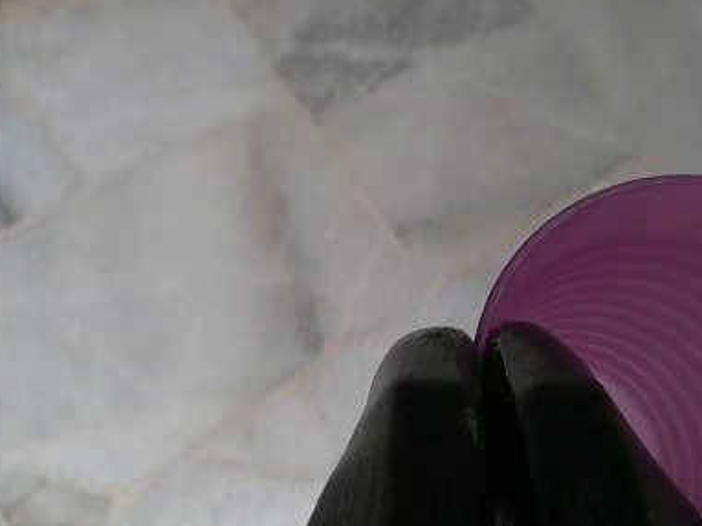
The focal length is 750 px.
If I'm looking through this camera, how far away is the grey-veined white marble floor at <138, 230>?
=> About 31.1 in
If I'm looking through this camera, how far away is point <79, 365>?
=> About 29.9 in
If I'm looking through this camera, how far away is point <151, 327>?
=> About 29.8 in
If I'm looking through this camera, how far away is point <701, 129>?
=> About 30.1 in
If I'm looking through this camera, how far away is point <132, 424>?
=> About 29.0 in
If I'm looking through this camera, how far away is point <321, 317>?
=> About 28.8 in
